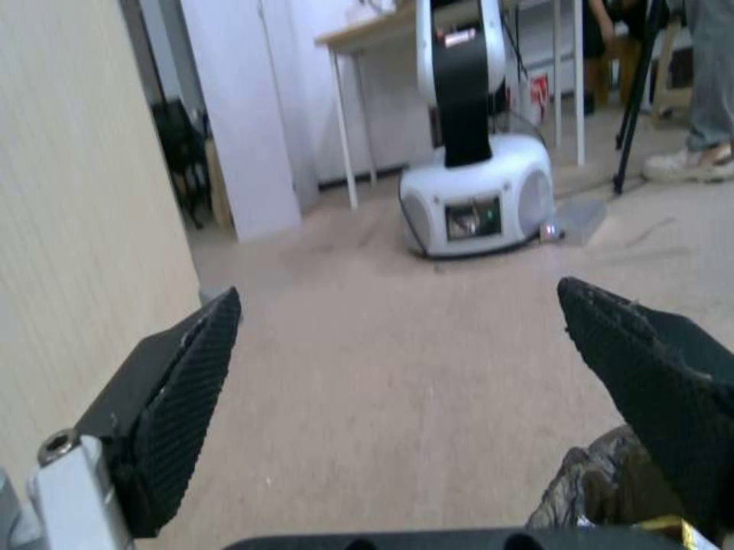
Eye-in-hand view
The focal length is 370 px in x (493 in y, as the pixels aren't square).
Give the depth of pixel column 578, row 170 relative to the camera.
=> Approx. 1.571 m
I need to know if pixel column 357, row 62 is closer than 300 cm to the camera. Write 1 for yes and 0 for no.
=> 1
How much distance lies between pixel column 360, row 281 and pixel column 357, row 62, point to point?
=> Approx. 1.122 m
